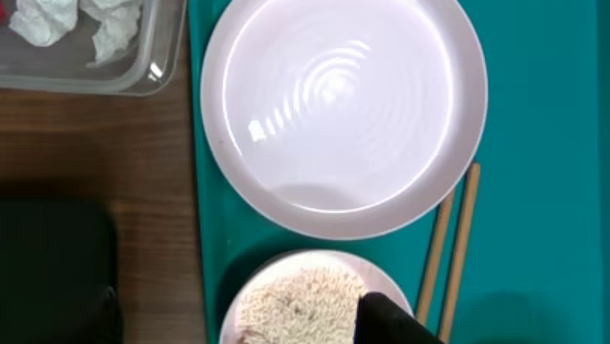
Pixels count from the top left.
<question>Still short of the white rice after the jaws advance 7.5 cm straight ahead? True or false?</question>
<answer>true</answer>
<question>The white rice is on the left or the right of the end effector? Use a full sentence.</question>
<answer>The side of the gripper that the white rice is on is the right.</answer>
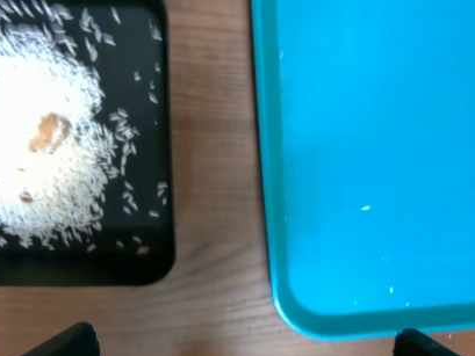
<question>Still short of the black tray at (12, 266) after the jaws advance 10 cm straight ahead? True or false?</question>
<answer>true</answer>
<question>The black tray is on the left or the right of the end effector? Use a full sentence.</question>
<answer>The side of the gripper that the black tray is on is the left.</answer>
